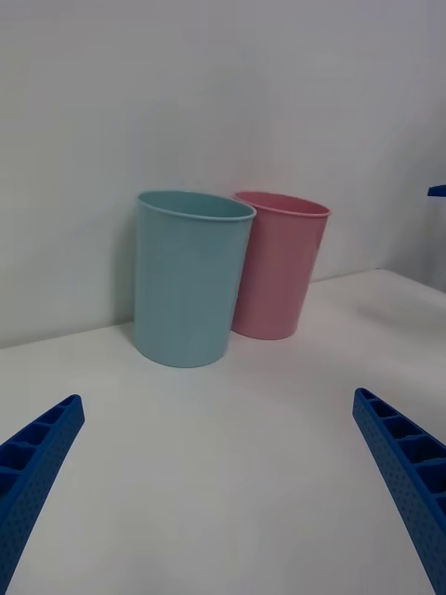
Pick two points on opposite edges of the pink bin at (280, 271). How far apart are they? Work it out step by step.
Physical size ≈ 25.7 cm
Opposite edges: (280, 339), (281, 194)
Size in pixels = sqrt((281 - 280)^2 + (339 - 194)^2) = 145 px
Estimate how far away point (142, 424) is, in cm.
40.5
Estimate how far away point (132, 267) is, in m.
0.584
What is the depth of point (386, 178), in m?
0.891
